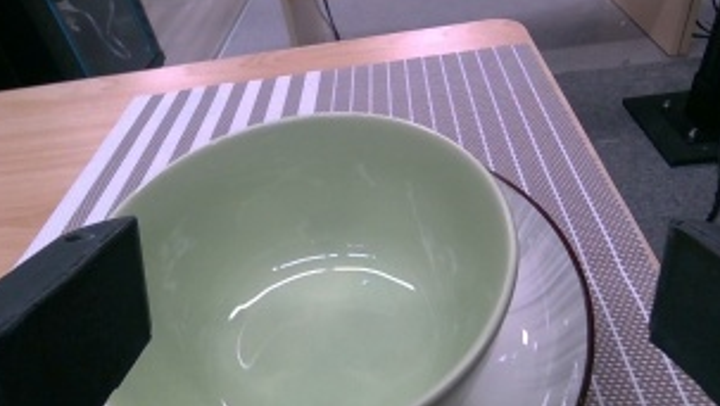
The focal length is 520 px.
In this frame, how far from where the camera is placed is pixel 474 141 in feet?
0.95

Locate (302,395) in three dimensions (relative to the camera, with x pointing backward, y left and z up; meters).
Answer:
(-0.179, 0.020, -0.067)

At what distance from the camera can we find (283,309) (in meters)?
0.20

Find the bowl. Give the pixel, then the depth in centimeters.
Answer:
(317, 283), 20.8 centimeters

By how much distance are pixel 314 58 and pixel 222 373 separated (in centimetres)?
28.4

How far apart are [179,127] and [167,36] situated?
2.16m

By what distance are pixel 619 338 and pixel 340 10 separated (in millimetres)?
2216

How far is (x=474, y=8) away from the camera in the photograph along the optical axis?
2065mm

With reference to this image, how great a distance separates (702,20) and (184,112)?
179.4cm

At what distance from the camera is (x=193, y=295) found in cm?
18.4

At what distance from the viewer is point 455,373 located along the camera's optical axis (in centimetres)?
10.7

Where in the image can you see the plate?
[542,392]

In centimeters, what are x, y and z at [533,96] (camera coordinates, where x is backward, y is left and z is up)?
(-31.5, -10.6, 6.5)

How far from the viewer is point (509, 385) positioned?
16.7 centimetres

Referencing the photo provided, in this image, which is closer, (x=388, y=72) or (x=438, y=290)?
(x=438, y=290)

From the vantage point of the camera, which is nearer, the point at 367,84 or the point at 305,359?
the point at 305,359

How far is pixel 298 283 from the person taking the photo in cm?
20.7

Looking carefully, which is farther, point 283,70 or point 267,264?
point 283,70

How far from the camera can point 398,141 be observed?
17.6 centimetres
